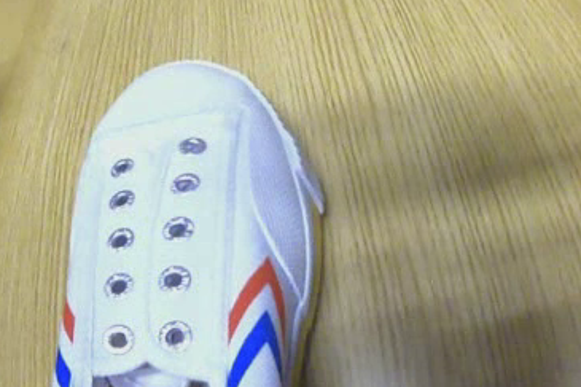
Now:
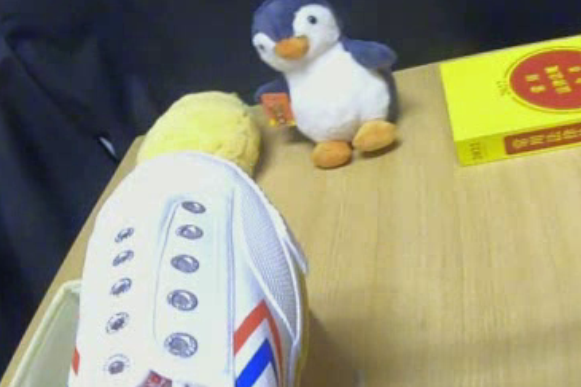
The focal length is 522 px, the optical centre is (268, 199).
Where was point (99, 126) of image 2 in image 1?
out of view
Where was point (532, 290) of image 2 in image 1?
out of view
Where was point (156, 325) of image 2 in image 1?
moved
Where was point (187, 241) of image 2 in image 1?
moved
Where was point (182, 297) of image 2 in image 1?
moved
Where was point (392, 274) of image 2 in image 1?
[52, 20]
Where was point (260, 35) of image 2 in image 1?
out of view
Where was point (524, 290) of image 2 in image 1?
out of view
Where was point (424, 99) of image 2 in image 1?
out of view
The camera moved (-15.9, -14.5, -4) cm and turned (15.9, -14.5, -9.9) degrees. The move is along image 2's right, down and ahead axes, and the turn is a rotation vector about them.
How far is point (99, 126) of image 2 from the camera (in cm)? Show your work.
Match in image 1: out of view, so can't triangulate
Depth ≈ 108.7 cm
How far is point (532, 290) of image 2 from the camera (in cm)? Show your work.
Match in image 1: out of view, so can't triangulate
Depth ≈ 37.8 cm
